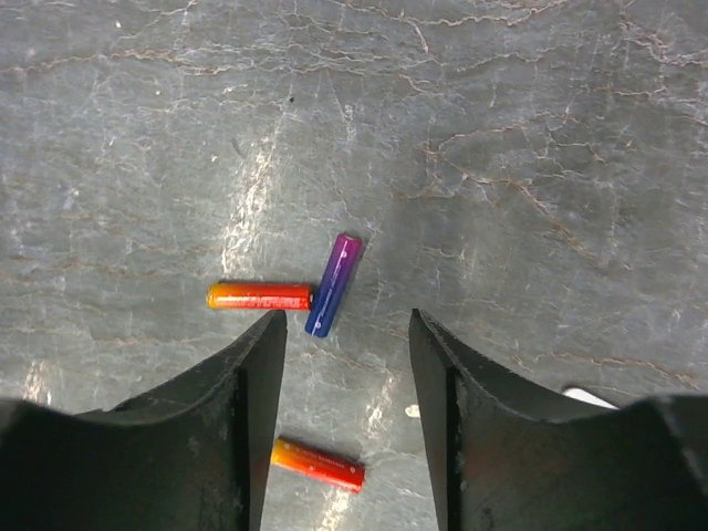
### Depth to point (106, 96), please. (Unit: centimeters)
From the lens, point (106, 96) is about 17.5 centimeters away.

### Depth to point (105, 266), please. (Unit: centimeters)
From the lens, point (105, 266) is about 18.9 centimeters away.

### Depth to point (236, 55), please. (Unit: centimeters)
From the lens, point (236, 55) is about 16.7 centimeters away.

### Depth to point (637, 71), please. (Unit: centimeters)
From the lens, point (637, 71) is about 15.4 centimeters away.

